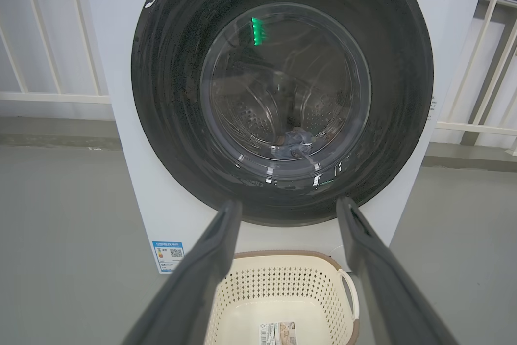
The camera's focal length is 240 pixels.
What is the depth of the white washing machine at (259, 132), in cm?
42.4
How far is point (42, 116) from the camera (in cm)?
119.4
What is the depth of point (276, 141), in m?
0.469
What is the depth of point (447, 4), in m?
0.344
